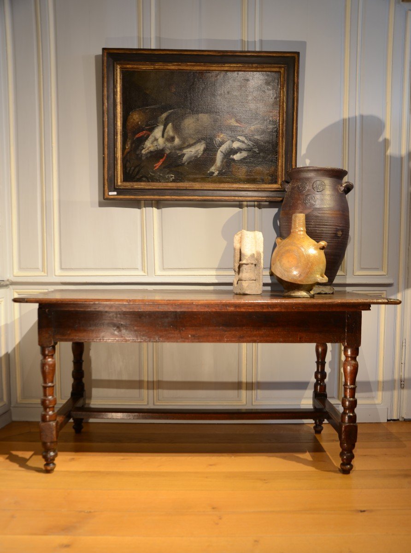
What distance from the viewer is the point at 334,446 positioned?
2680 millimetres

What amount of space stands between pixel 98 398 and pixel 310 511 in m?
1.80

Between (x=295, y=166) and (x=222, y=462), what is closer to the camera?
(x=222, y=462)

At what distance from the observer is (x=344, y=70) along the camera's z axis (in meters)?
2.98

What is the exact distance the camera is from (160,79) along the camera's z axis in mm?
2924

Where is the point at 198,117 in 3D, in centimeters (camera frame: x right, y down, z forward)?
(-5, -119, 294)

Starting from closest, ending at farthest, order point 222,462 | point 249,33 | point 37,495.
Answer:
point 37,495
point 222,462
point 249,33

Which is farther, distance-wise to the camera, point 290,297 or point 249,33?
point 249,33

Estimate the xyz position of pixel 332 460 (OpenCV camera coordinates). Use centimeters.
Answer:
(81, 117, 249)

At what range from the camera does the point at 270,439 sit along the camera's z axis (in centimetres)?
280

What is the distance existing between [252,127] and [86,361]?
2216mm

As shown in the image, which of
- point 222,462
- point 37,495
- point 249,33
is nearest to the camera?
point 37,495

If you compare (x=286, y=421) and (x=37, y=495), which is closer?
(x=37, y=495)

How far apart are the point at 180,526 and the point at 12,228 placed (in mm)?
2386

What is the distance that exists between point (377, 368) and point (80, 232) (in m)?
2.56

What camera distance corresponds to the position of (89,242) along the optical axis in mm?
3039

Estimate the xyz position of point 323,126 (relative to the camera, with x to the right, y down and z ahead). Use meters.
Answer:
(0.91, -1.15, 3.01)

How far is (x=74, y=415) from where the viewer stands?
8.69 feet

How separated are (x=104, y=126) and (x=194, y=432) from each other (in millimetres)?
2377

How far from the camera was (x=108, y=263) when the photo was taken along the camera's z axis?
10.0 feet

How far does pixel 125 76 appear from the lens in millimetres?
2906

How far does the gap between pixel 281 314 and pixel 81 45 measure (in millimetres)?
2468

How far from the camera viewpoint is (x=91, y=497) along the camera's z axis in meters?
2.08
